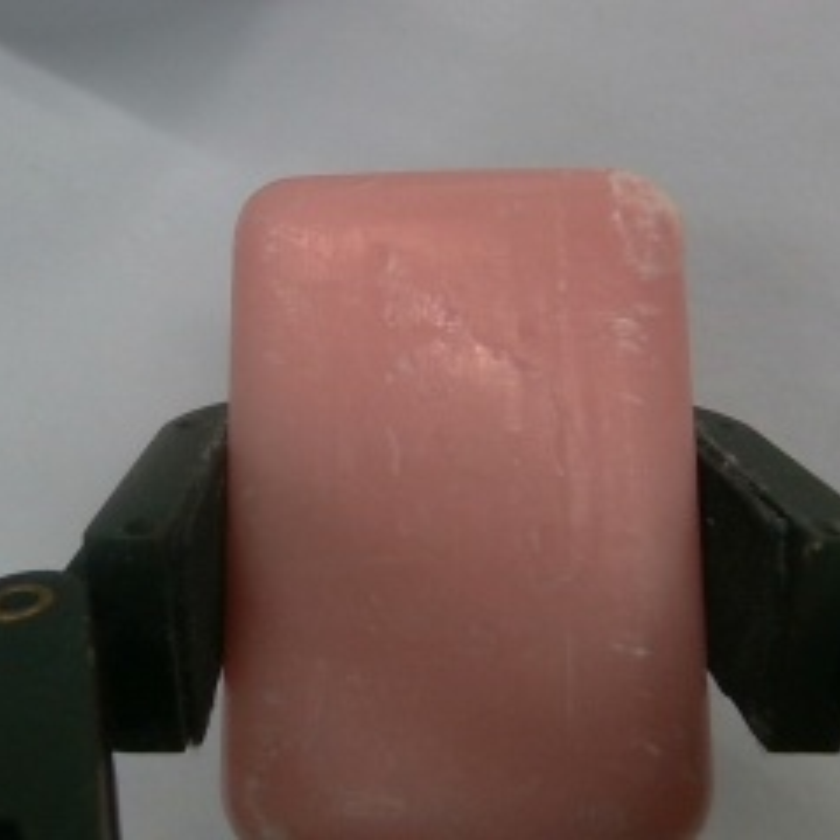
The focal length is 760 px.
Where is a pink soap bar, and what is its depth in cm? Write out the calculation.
Position in the image: (463, 659)
Edge pixels: (229, 505), (694, 505)
Span in pixels = 694 - 229 = 465 px
Real span: about 4.7 cm
Depth = focal length * real span / span in pixels = 760 * 4.7 / 465 = 7.7 cm
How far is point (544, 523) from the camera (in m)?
0.073
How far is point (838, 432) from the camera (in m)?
0.126
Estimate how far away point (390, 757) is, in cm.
7.2
